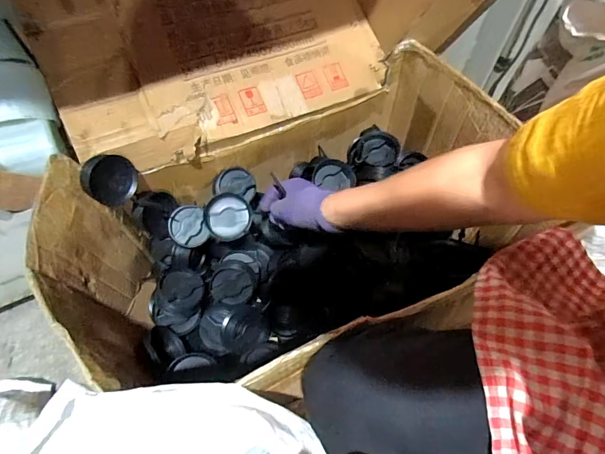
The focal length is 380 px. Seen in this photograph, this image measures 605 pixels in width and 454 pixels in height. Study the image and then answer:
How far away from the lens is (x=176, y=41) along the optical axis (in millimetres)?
625

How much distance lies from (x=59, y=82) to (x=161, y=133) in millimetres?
176

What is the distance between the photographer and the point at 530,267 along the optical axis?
0.411 meters

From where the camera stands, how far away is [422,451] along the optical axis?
0.294 metres

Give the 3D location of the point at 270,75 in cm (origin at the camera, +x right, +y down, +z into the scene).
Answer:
(-5.6, -26.5, 65.5)

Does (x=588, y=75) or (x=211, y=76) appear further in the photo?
(x=211, y=76)

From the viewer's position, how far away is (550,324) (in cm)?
31.9

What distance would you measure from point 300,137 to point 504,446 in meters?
0.558

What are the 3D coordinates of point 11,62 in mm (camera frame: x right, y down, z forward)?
(-402, -228, 519)

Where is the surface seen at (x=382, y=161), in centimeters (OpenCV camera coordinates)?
(14.5, -12.0, 68.5)

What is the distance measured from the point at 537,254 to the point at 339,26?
52.7 cm

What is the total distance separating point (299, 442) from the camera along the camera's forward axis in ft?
1.086

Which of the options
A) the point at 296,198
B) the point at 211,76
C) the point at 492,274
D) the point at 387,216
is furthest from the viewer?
the point at 211,76

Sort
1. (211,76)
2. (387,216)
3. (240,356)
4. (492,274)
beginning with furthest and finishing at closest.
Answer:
(211,76), (240,356), (387,216), (492,274)

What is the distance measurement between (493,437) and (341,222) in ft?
0.866

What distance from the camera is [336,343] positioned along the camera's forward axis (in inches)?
14.09

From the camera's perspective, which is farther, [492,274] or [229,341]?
[229,341]

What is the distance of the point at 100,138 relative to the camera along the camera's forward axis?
0.566 meters

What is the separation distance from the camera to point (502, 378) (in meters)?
0.295

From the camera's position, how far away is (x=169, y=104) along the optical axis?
59.9 cm

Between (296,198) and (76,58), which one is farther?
(76,58)

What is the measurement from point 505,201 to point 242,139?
0.428 metres

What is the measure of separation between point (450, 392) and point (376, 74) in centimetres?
59.2
